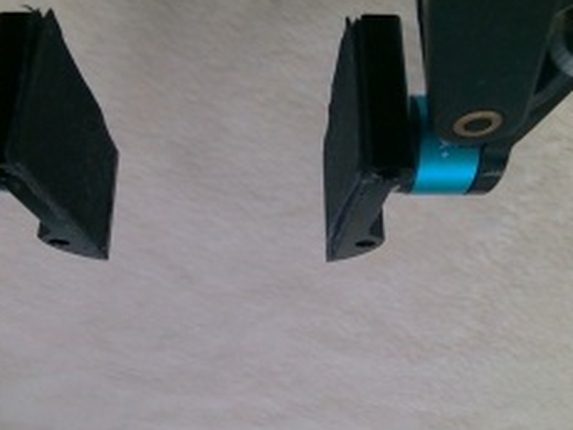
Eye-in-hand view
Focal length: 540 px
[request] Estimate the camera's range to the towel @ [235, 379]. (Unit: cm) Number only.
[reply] 24.6
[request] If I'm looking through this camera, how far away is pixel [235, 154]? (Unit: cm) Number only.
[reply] 17.7
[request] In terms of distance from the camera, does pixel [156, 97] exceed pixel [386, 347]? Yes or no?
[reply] no
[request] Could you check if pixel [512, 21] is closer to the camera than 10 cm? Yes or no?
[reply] yes
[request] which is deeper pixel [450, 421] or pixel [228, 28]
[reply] pixel [450, 421]
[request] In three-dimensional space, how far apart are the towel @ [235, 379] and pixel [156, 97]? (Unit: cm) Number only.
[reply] 13.9
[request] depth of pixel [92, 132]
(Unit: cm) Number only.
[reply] 9.7
